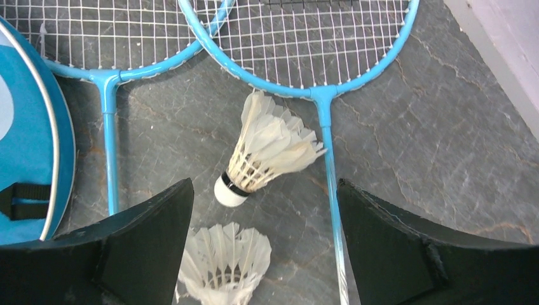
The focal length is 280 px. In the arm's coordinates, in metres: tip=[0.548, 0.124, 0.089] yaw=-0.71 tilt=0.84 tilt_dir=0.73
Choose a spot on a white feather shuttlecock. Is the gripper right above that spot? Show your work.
White feather shuttlecock: pixel (225, 260)
Spot straight below the gripper: (257, 175)
Error right in the picture ≈ -0.023 m
Error up in the picture ≈ -0.066 m
Picture right, in the arm's axes = (cos(yaw), sin(yaw)) = (cos(-0.71), sin(-0.71)) = (0.758, -0.652)
Picture up, in the arm's axes = (-sin(yaw), cos(yaw)) = (0.652, 0.758)
Move = error right · picture right + error up · picture up = -0.023 · (0.758, -0.652) + (-0.066) · (0.652, 0.758) = (-0.060, -0.035) m
New position = tip + move = (0.548, 0.124) + (-0.060, -0.035) = (0.488, 0.089) m
Distance to move = √((-0.060)² + (-0.035)²) = 0.069 m
Lined up (within 0.02 m)? 0.069 ≥ 0.02, so no
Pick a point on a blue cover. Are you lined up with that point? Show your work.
Blue cover: pixel (27, 155)
Spot straight below the gripper: (257, 175)
Error right in the picture ≈ -0.149 m
Error up in the picture ≈ 0.013 m
Picture right, in the arm's axes = (cos(yaw), sin(yaw)) = (cos(-0.71), sin(-0.71)) = (0.758, -0.652)
Picture up, in the arm's axes = (-sin(yaw), cos(yaw)) = (0.652, 0.758)
Move = error right · picture right + error up · picture up = -0.149 · (0.758, -0.652) + 0.013 · (0.652, 0.758) = (-0.104, 0.107) m
New position = tip + move = (0.548, 0.124) + (-0.104, 0.107) = (0.444, 0.231) m
Distance to move = √((-0.104)² + 0.107²) = 0.149 m
Lined up (within 0.02 m)? 0.149 ≥ 0.02, so no
